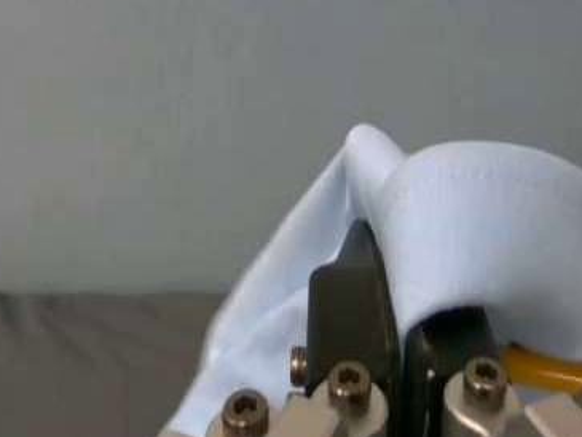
The difference in camera distance, the point at <554, 11> minus the point at <558, 407>, is 34.0 cm.
Ranking the point at <444, 410> and the point at <251, 117> by depth, the farther comes out as the point at <251, 117>.
Seen from the camera, the point at <77, 91> lies at a depth of 48.7 cm.
The distance between the lens and the point at <110, 404> is 50.0 cm.
The estimated depth of the point at <208, 69> from the camera is 46.7 cm.
The 3D distance between the point at <558, 407> and the point at <110, 404> comes to 48.6 cm.
